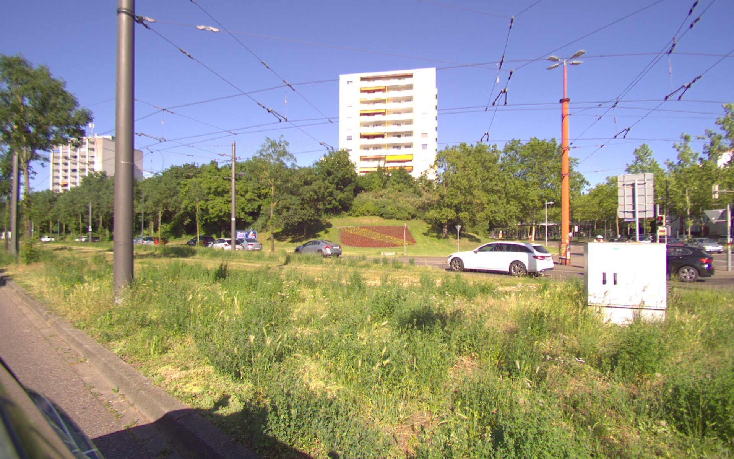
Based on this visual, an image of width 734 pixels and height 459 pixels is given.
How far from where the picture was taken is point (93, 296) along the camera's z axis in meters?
6.96

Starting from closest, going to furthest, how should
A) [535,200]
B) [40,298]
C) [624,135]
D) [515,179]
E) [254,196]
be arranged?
[40,298] < [624,135] < [254,196] < [535,200] < [515,179]

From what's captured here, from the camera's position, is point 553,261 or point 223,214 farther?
point 223,214

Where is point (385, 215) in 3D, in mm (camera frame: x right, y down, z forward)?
(3334, -1656, 53401)

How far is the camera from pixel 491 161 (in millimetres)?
74194

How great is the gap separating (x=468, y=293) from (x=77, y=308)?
7.63m

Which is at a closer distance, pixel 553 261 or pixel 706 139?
pixel 553 261

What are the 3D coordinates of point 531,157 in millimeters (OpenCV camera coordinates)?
(32357, -13031, 72252)

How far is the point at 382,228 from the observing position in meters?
50.0

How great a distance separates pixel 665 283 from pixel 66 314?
394 inches

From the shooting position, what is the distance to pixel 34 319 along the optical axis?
272 inches

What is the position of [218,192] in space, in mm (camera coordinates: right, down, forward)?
(-19524, -4683, 52113)

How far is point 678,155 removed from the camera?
1744 inches

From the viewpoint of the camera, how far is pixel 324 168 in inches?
2127

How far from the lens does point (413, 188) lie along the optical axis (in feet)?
195

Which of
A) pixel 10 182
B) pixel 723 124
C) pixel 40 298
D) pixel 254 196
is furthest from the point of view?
pixel 254 196

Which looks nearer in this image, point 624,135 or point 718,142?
point 624,135

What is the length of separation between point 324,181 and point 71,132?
3980cm

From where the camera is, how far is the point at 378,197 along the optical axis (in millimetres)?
56674

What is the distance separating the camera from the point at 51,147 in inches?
673

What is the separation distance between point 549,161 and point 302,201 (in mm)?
48875

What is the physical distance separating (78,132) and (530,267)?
19180 millimetres

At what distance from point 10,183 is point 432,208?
142 ft
